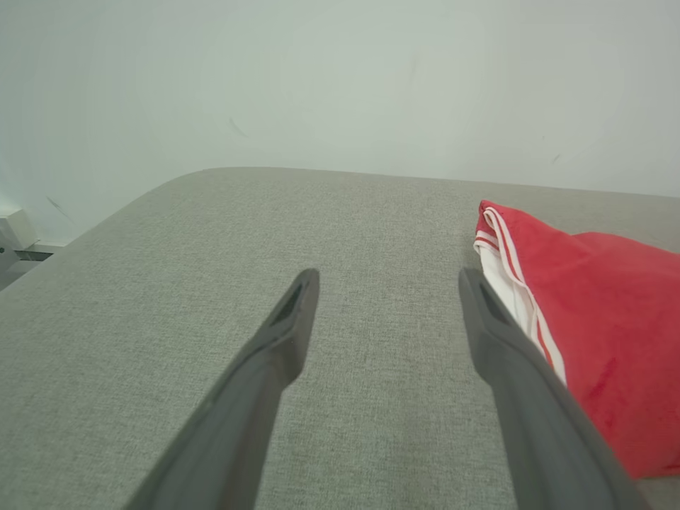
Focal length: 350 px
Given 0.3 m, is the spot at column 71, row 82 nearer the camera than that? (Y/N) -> N
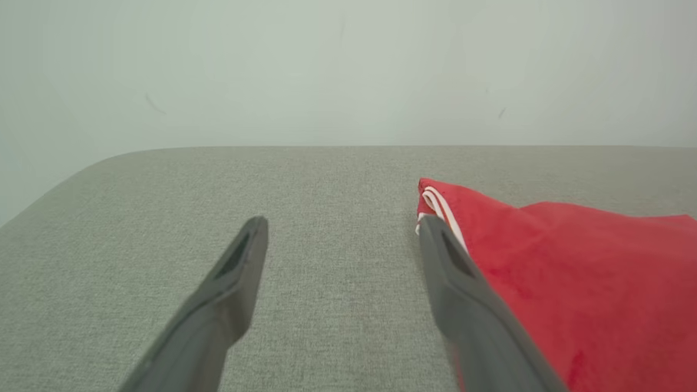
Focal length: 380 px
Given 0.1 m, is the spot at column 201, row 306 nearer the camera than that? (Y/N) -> Y
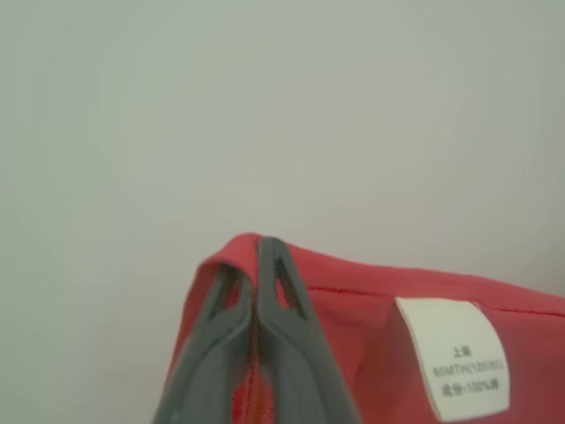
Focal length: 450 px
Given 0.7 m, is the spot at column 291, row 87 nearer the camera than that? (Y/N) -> Y
